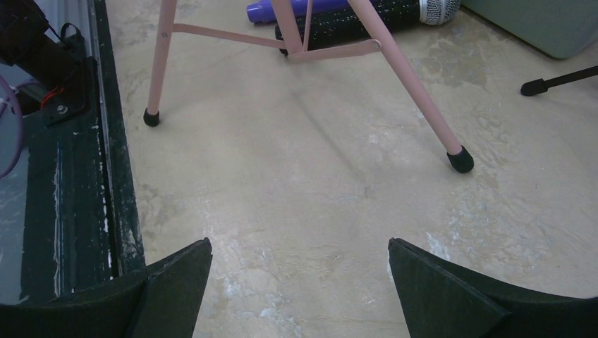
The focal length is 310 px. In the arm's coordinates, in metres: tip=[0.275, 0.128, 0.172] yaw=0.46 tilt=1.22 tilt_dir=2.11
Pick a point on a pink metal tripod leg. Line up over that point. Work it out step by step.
Pink metal tripod leg: pixel (165, 13)
Where the gripper would land: (336, 288)
Gap right in the image: about -0.141 m
Gap up in the image: about 0.249 m
Image right, in the arm's axes = (cos(yaw), sin(yaw)) = (cos(0.46), sin(0.46)) = (0.896, 0.444)
Image up, in the arm's axes = (-sin(yaw), cos(yaw)) = (-0.444, 0.896)
Move = gap right * image right + gap up * image up = -0.141 * (0.896, 0.444) + 0.249 * (-0.444, 0.896) = (-0.237, 0.161) m
Target = tip + move = (0.275, 0.128) + (-0.237, 0.161) = (0.038, 0.289) m
Length of the move = sqrt((-0.237)^2 + 0.161^2) = 0.287 m
Already lined up (within 0.02 m)? 0.287 >= 0.02, so no
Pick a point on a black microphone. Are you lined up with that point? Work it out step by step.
Black microphone: pixel (337, 28)
Where the gripper would land: (336, 288)
Gap right in the image: about 0.024 m
Gap up in the image: about 0.312 m
Image right, in the arm's axes = (cos(yaw), sin(yaw)) = (cos(0.46), sin(0.46)) = (0.896, 0.444)
Image up, in the arm's axes = (-sin(yaw), cos(yaw)) = (-0.444, 0.896)
Move = gap right * image right + gap up * image up = 0.024 * (0.896, 0.444) + 0.312 * (-0.444, 0.896) = (-0.117, 0.290) m
Target = tip + move = (0.275, 0.128) + (-0.117, 0.290) = (0.158, 0.418) m
Length of the move = sqrt((-0.117)^2 + 0.290^2) = 0.313 m
Lined up (within 0.02 m)? 0.313 >= 0.02, so no
